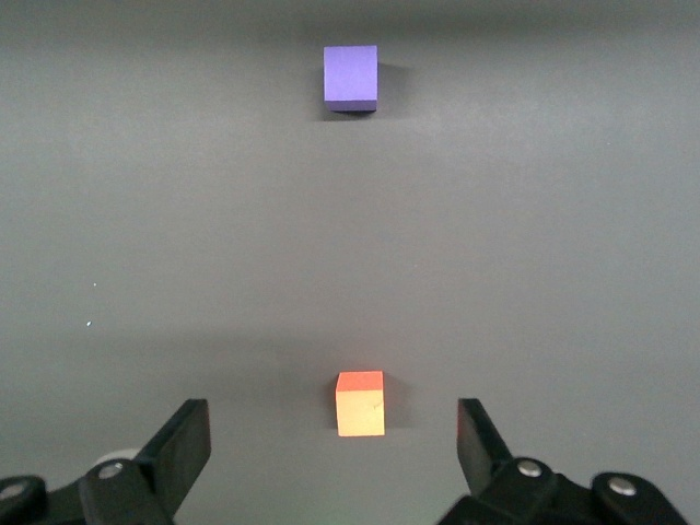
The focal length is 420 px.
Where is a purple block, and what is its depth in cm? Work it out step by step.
Pixel: (350, 77)
Edges: (323, 78), (377, 78)
Size in the image = 377 − 323 = 54 px
Real size ≈ 6.4 cm
Depth = focal length × real size / size in the image = 420 × 6.4 / 54 = 49.8 cm
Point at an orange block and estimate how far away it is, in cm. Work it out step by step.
Pixel: (360, 404)
Edges: (359, 371), (359, 435)
Size in the image = 435 − 371 = 64 px
Real size ≈ 8.4 cm
Depth = focal length × real size / size in the image = 420 × 8.4 / 64 = 55.1 cm
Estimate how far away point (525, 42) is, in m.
0.521
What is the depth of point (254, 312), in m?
0.592
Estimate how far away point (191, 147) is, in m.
0.565
